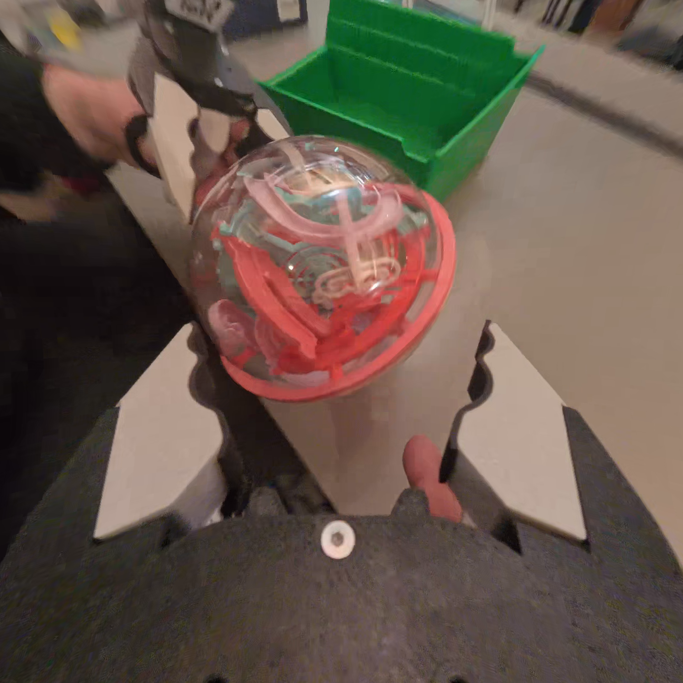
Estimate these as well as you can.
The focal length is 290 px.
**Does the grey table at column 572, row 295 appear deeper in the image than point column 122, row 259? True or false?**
false

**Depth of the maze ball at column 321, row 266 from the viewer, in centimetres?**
roughly 12.8 centimetres

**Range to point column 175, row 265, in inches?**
roughly 12.7 inches

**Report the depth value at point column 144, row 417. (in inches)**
roughly 3.0 inches

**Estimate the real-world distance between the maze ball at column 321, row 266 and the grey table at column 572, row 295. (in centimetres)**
roughly 28.4 centimetres

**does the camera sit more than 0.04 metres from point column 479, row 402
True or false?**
true

